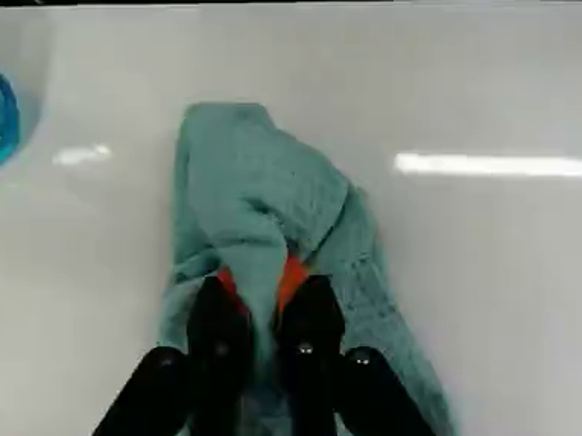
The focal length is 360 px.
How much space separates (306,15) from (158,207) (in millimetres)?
162

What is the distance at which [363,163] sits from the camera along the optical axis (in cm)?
22.9

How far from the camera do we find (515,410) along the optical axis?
8.23 inches

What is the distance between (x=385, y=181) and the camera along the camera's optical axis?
0.746 feet

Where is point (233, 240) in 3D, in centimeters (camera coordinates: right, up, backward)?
(-2.2, -0.9, -13.9)

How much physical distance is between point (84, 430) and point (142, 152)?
0.162 meters

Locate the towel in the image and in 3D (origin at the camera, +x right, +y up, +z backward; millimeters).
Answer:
(236, 164), at (-23, 23, -152)

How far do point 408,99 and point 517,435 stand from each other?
201 millimetres

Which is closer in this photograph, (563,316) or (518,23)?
(563,316)

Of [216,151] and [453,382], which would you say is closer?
[216,151]

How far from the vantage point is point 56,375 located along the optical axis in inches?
7.79

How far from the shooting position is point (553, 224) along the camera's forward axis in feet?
0.748

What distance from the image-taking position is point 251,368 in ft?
0.400

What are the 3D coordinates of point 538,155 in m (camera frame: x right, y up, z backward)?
(0.153, 0.039, -0.235)

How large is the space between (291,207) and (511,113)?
0.177 m

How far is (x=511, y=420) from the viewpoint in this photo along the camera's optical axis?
0.208m

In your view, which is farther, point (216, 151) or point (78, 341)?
point (78, 341)

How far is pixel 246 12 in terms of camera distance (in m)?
0.242
